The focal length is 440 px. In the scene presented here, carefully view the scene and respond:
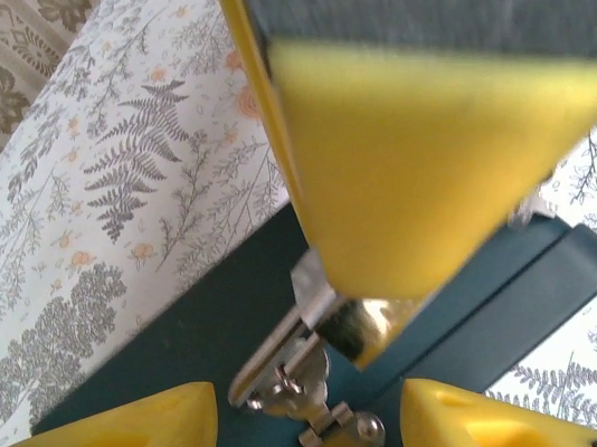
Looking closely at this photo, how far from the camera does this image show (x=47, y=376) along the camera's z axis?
0.31 metres

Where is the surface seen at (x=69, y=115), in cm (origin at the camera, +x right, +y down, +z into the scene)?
(-22.3, -10.5, 42.8)

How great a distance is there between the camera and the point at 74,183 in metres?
0.38

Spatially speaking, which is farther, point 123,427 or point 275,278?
point 275,278

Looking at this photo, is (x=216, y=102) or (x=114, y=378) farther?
(x=216, y=102)

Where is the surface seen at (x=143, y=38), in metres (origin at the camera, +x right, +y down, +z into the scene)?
(-0.155, -0.186, 0.443)

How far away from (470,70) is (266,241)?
4.12 inches

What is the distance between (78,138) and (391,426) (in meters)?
0.40

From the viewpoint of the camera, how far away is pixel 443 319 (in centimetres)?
11.7

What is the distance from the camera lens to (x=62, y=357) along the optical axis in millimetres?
309

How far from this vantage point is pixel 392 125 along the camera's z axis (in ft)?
0.13

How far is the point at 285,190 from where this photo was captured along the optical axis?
30.7cm

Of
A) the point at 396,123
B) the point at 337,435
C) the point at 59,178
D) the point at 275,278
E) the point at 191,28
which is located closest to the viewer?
the point at 396,123

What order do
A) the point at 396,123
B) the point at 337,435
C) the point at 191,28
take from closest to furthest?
the point at 396,123, the point at 337,435, the point at 191,28

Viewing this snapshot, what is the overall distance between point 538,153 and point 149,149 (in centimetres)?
36.4

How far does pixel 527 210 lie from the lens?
118mm

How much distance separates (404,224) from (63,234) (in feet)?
1.23

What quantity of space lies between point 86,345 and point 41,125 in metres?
0.25

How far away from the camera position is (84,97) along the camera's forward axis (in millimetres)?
433

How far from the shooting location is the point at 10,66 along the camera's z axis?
1.486 feet

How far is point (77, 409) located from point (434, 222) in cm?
13.0

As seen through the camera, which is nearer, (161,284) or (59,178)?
(161,284)

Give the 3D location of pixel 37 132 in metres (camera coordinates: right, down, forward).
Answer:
(-0.260, -0.091, 0.435)
